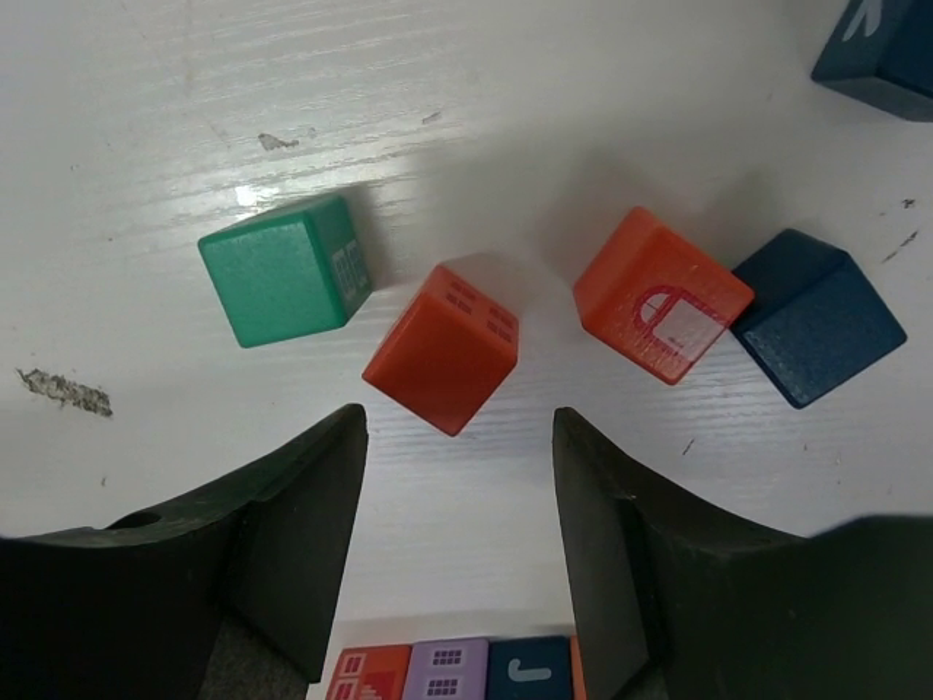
Would a right-to-left scan of this photo reach the teal cube seen at <285, 269> before the loose orange-red cube seen at <440, 347>?
No.
To close the gap between the teal cube seen at <285, 269> and the loose orange-red cube seen at <440, 347> by moving only the teal cube seen at <285, 269>, which way should the arm slide it in the image, left or right?
Right.
